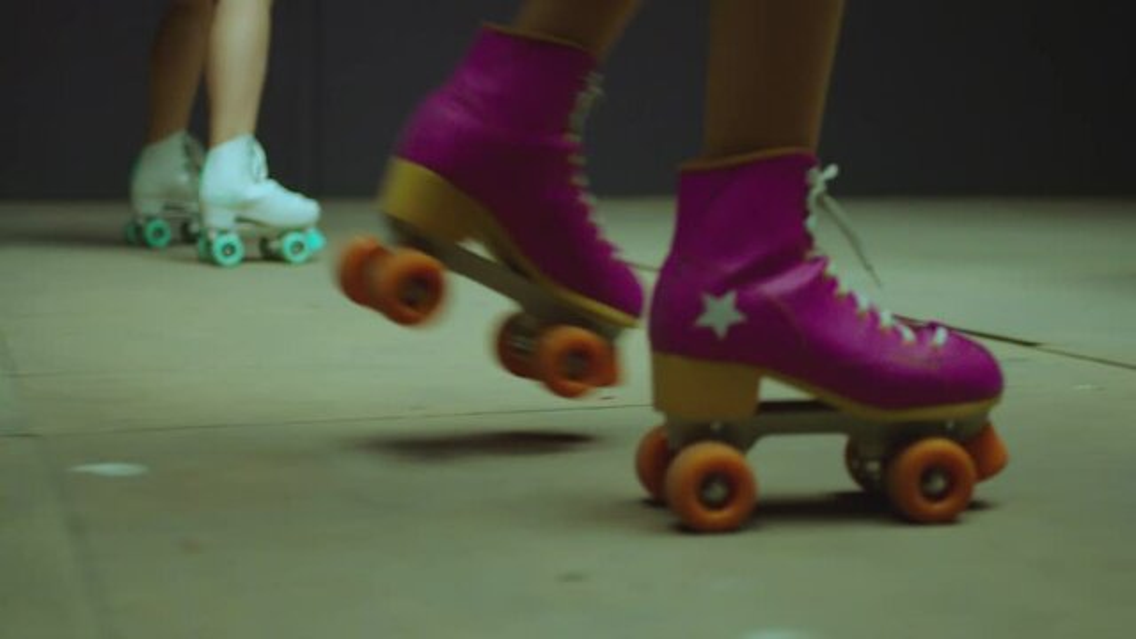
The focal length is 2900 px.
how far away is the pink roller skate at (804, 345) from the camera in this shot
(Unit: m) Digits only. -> 2.14
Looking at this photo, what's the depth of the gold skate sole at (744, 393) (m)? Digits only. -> 2.13
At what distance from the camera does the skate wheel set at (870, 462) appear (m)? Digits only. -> 2.20
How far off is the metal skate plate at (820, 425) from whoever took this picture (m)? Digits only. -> 2.17
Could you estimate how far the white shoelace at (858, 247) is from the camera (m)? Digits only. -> 2.29
